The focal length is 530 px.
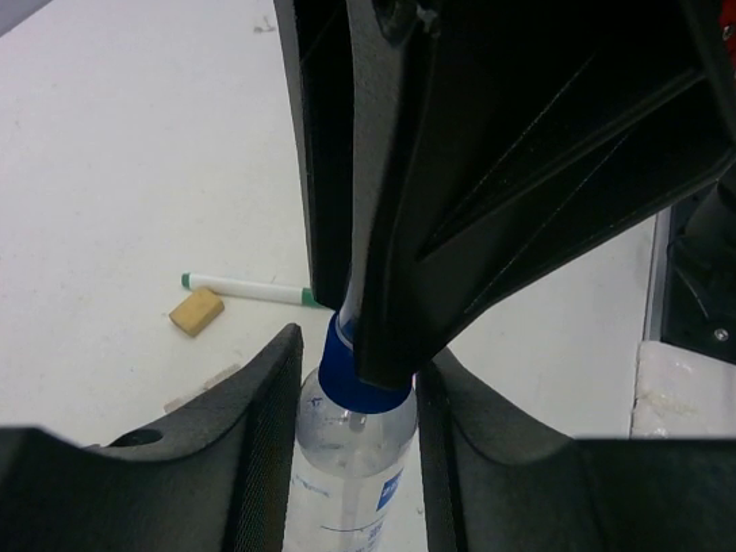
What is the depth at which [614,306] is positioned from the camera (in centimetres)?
39.4

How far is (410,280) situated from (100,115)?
0.525 metres

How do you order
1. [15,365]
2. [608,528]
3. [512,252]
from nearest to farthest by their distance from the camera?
1. [608,528]
2. [512,252]
3. [15,365]

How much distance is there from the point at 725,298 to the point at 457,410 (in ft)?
1.279

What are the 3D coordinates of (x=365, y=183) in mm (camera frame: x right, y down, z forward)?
(0, -13, 76)

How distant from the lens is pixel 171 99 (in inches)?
20.79

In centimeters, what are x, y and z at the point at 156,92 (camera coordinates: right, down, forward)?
(-21.4, -18.5, 53.5)

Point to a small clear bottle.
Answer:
[353, 494]

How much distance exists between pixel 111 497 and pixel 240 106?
0.522 meters

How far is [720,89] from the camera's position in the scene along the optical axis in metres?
0.070

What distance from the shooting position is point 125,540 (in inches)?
1.98

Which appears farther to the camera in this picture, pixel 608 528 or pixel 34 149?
pixel 34 149

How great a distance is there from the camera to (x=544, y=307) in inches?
15.49

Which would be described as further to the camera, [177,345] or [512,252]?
[177,345]

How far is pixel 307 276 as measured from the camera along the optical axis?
1.343 ft

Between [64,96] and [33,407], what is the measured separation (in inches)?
13.02

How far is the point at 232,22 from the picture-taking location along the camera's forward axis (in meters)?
0.607

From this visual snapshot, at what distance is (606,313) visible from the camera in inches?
15.36
